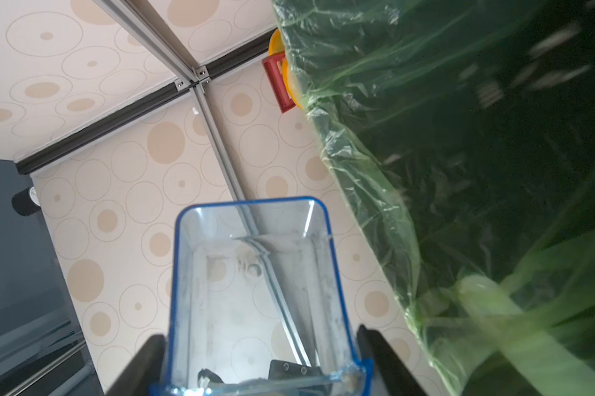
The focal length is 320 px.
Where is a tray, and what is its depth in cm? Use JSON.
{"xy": [255, 303], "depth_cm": 11.1}
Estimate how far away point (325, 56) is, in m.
0.16
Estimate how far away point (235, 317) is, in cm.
10.7
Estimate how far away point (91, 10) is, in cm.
49.7
